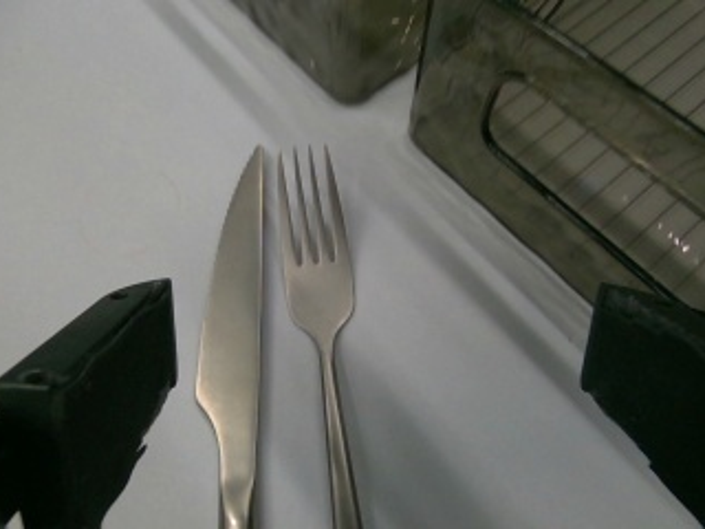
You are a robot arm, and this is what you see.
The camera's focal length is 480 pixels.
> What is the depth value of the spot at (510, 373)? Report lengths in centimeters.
16.6 centimeters.
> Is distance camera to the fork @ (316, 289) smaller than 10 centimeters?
No.
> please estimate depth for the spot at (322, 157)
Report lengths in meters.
0.197 meters.
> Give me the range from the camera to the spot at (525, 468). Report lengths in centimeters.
15.3 centimeters.
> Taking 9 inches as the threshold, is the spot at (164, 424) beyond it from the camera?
No.
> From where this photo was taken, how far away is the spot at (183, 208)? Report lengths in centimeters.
18.0 centimeters.
